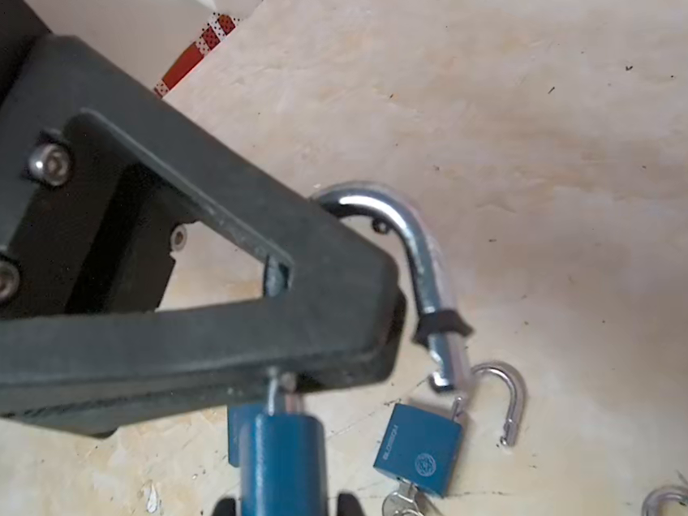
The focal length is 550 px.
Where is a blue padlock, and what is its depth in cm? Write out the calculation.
Pixel: (422, 440)
Edge pixels: (384, 435), (455, 460)
Apparent size = √((455 − 384)² + (460 − 435)²) = 75 px
Real size ≈ 3.6 cm
Distance = focal length × real size / apparent size = 550 × 3.6 / 75 = 26.4 cm
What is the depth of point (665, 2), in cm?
39.0
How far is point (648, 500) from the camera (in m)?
0.230
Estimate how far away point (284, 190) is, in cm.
9.0
